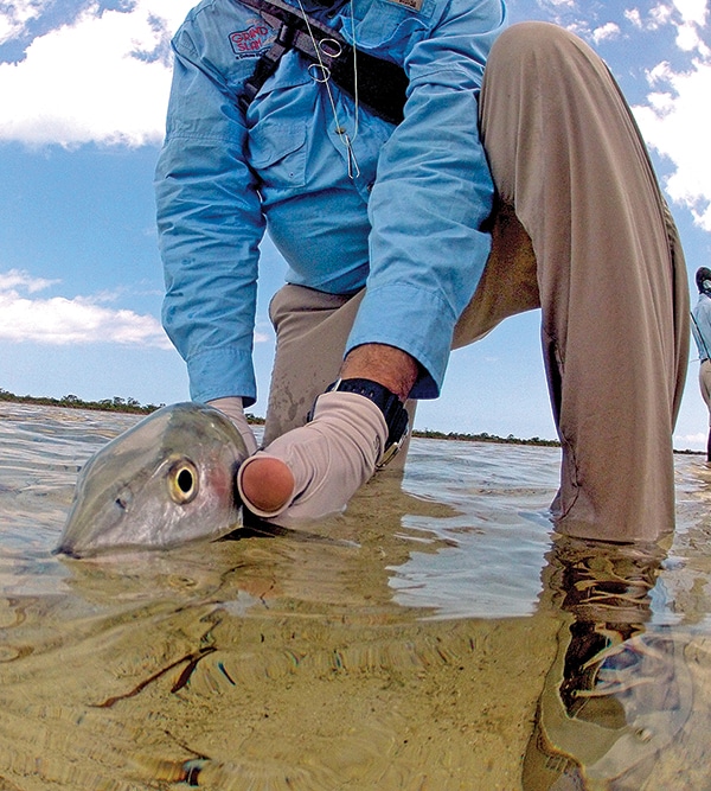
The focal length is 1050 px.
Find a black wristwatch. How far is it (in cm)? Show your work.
Location: (385, 407)
Edge pixels: (357, 380), (403, 444)
Size in the image = sqrt((403 - 357)^2 + (444 - 380)^2) = 79 px
True size ≈ 6.9 cm
Depth = focal length * true size / size in the image = 1050 * 6.9 / 79 = 91.7 cm
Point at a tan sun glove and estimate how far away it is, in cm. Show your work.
Location: (325, 458)
Edge pixels: (266, 518), (375, 404)
Size in the image = sqrt((375 - 266)^2 + (518 - 404)^2) = 158 px
True size ≈ 13.0 cm
Depth = focal length * true size / size in the image = 1050 * 13.0 / 158 = 86.4 cm
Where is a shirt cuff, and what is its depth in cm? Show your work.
Location: (408, 330)
Edge pixels: (367, 288), (446, 369)
Size in the image = sqrt((446 - 367)^2 + (369 - 288)^2) = 113 px
True size ≈ 10.3 cm
Depth = focal length * true size / size in the image = 1050 * 10.3 / 113 = 95.7 cm
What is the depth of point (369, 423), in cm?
89.4
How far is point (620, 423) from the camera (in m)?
0.920
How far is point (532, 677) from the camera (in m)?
0.607
